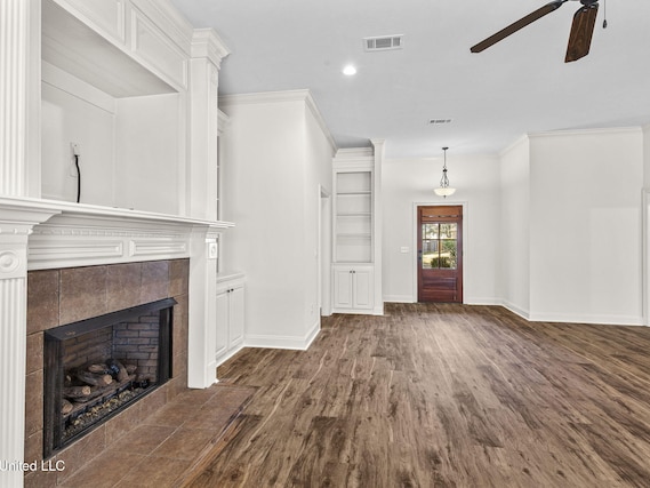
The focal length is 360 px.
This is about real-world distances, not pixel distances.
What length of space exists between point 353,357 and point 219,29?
329cm

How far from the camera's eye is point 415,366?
3.62 metres

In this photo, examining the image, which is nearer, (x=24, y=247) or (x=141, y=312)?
(x=24, y=247)

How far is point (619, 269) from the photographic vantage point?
5.38 m

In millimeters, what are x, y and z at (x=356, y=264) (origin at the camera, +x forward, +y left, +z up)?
(6227, -553, -353)

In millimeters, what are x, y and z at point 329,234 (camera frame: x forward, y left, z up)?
(6191, -83, 154)

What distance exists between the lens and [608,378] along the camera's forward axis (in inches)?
129

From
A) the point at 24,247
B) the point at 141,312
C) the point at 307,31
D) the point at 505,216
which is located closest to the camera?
the point at 24,247

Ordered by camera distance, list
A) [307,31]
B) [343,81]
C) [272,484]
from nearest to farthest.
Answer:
[272,484] < [307,31] < [343,81]

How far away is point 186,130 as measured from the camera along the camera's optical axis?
2913 millimetres

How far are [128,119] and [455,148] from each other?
18.0ft

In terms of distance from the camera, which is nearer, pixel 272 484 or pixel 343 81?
pixel 272 484

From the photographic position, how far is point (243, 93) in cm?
419

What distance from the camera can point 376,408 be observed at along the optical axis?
8.81 feet

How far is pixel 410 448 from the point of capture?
2.16m

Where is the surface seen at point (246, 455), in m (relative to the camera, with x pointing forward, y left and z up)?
(2.10, 0.45, -1.22)

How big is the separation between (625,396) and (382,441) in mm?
2179

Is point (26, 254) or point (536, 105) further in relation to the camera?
point (536, 105)

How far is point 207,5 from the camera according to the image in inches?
103

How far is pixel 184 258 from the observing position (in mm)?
2904

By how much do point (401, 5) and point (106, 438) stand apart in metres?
3.36

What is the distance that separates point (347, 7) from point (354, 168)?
12.9 ft

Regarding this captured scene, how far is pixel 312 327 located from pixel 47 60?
3.55 m
